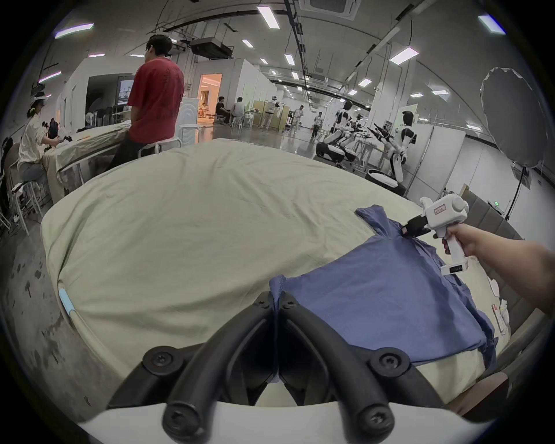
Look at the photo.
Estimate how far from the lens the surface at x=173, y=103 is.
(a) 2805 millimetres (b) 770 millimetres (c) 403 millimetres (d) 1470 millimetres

b

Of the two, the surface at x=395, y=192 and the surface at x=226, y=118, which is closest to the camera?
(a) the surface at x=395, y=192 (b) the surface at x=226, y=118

a

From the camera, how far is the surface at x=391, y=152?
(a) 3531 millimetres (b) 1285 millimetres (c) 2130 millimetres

c

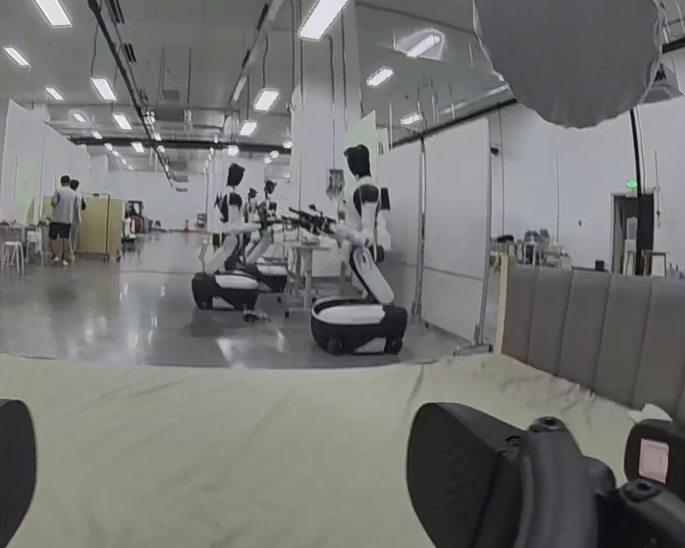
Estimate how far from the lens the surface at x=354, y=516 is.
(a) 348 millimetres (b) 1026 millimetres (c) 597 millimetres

c

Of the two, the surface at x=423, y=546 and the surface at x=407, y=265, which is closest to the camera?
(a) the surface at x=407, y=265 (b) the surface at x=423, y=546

b

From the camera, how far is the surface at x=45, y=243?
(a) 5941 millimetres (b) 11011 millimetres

a

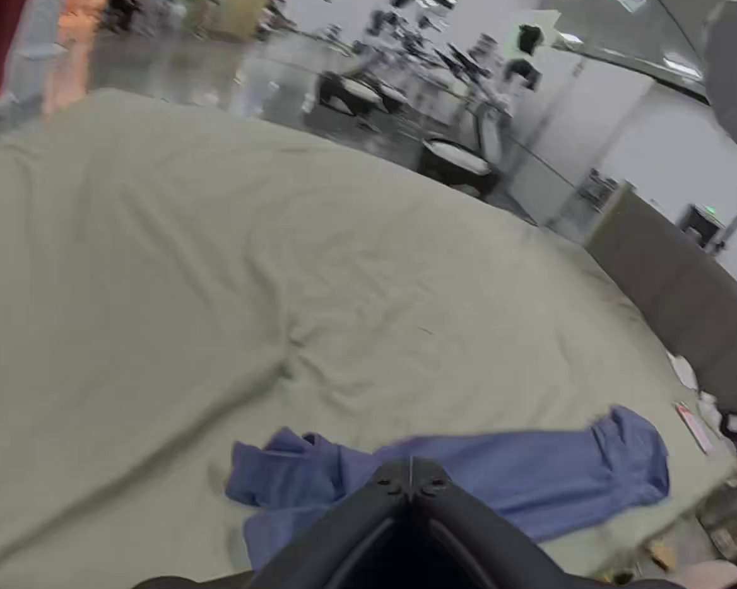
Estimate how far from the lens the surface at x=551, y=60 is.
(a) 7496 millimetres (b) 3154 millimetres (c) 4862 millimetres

b

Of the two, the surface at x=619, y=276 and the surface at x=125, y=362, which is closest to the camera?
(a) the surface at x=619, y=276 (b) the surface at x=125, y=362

b

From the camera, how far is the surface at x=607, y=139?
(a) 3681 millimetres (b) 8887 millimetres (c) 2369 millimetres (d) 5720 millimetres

c

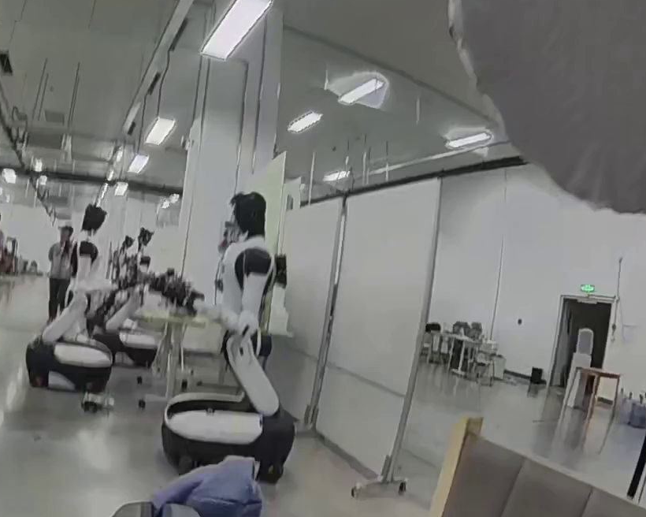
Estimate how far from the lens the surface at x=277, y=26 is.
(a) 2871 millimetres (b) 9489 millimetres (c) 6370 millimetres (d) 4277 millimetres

c

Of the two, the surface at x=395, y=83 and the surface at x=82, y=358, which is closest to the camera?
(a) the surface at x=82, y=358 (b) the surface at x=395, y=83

a

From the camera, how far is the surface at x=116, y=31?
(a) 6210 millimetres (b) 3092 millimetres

a

